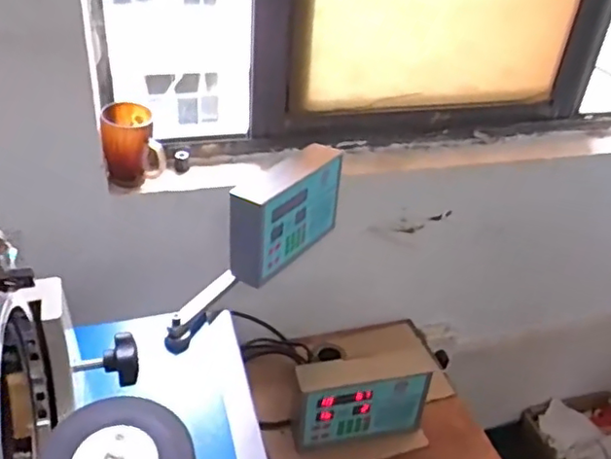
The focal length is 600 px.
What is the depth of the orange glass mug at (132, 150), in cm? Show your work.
Endpoints: (131, 102), (131, 188)
Physical size ≈ 13.9 cm
Apparent size = 188 - 102 = 86 px
Distance from the camera = focal length · physical size / apparent size = 600 · 13.9 / 86 = 97.0 cm
